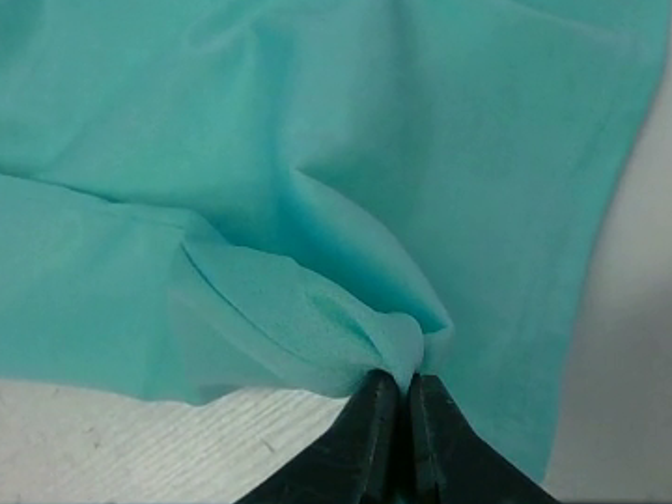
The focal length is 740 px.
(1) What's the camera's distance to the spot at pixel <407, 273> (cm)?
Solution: Roughly 21.7 cm.
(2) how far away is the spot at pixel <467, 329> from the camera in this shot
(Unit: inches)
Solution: Roughly 9.6 in.
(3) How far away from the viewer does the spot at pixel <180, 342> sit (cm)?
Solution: Roughly 25.9 cm.
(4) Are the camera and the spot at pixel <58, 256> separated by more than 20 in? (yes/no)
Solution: No.
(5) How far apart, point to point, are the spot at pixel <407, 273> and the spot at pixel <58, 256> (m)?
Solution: Roughly 0.134 m.
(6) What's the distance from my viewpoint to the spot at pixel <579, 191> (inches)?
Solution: Roughly 9.8 in.
